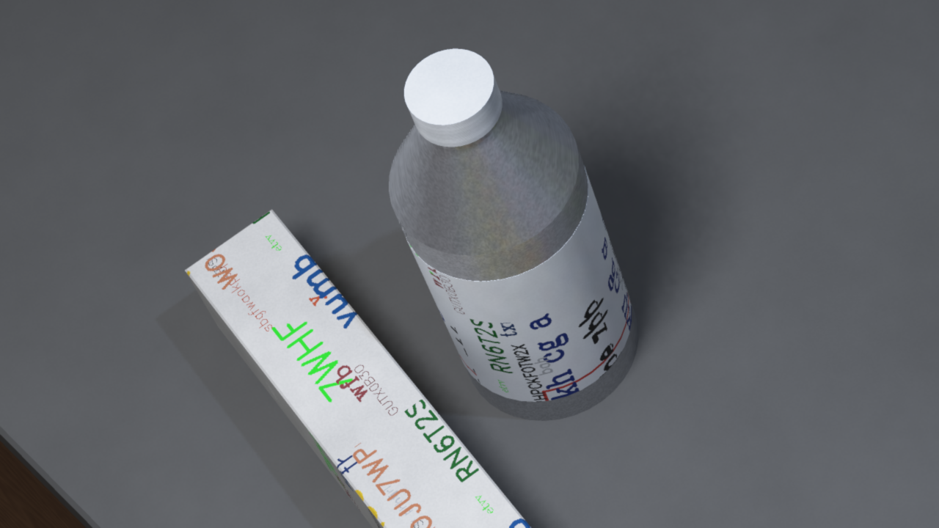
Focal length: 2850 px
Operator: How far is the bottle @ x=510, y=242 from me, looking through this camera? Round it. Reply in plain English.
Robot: The depth is 95cm.
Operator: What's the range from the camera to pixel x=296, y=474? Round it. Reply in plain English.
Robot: Close to 106cm.
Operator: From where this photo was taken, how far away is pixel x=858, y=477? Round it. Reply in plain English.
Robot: I'd estimate 101cm.
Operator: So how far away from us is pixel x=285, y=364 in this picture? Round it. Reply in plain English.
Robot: The depth is 103cm.
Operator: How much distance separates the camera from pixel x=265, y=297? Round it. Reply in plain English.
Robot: I'd say 105cm.
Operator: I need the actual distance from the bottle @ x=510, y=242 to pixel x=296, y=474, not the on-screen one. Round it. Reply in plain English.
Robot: It comes to 16cm.
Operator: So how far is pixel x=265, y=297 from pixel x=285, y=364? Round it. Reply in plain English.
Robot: It's about 3cm.
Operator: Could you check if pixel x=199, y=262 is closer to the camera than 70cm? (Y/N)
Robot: N
